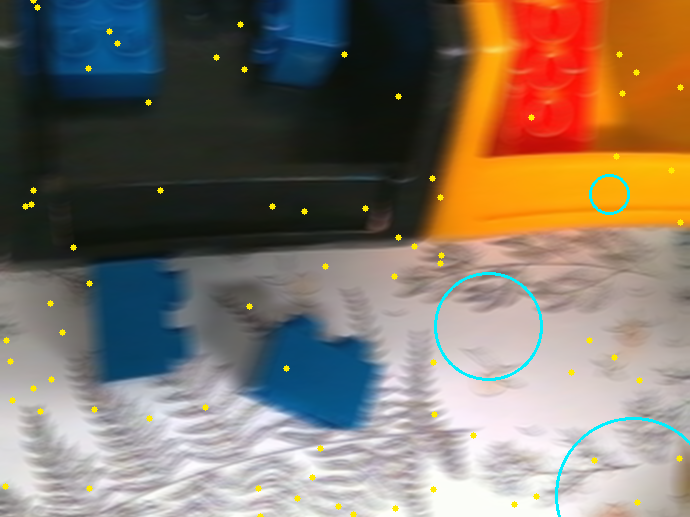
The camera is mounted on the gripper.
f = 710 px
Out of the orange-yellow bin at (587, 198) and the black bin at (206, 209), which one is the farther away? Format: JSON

{"value": "orange-yellow bin"}

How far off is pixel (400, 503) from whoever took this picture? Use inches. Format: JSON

{"value_in": 9.1}

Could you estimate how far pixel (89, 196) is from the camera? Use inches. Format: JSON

{"value_in": 7.0}

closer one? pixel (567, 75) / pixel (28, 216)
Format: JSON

{"value": "pixel (28, 216)"}

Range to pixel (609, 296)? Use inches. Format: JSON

{"value_in": 10.7}

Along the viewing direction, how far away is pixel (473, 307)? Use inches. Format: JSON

{"value_in": 10.0}

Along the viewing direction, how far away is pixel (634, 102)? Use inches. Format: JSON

{"value_in": 11.1}

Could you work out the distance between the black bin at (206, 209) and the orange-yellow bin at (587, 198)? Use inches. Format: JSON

{"value_in": 4.9}

